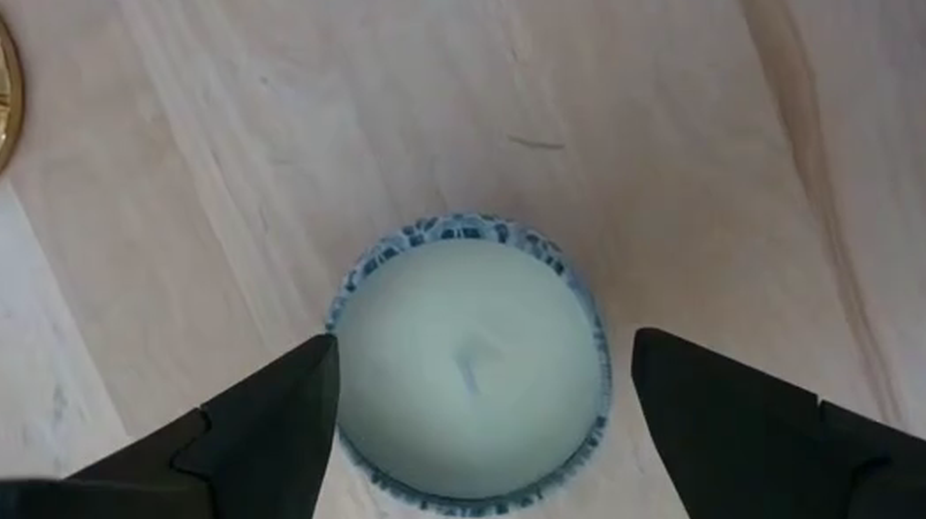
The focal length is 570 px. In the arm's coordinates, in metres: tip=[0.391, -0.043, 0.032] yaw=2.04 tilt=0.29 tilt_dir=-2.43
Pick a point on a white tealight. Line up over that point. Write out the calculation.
White tealight: at (469, 406)
Spot straight below the gripper: (481, 342)
Error right in the picture ≈ -0.002 m
Error up in the picture ≈ -0.013 m
Picture right, in the arm's axes = (cos(yaw), sin(yaw)) = (cos(2.04), sin(2.04)) = (-0.452, 0.892)
Picture up, in the arm's axes = (-sin(yaw), cos(yaw)) = (-0.892, -0.452)
Move = error right × picture right + error up × picture up = -0.002 × (-0.452, 0.892) + (-0.013) × (-0.892, -0.452) = (0.013, 0.004) m
Goal = tip + move = (0.391, -0.043) + (0.013, 0.004) = (0.404, -0.039) m
Distance to move = √(0.013² + 0.004²) = 0.014 m
Lined up to begin with (within 0.02 m)? 0.014 < 0.02, so yes
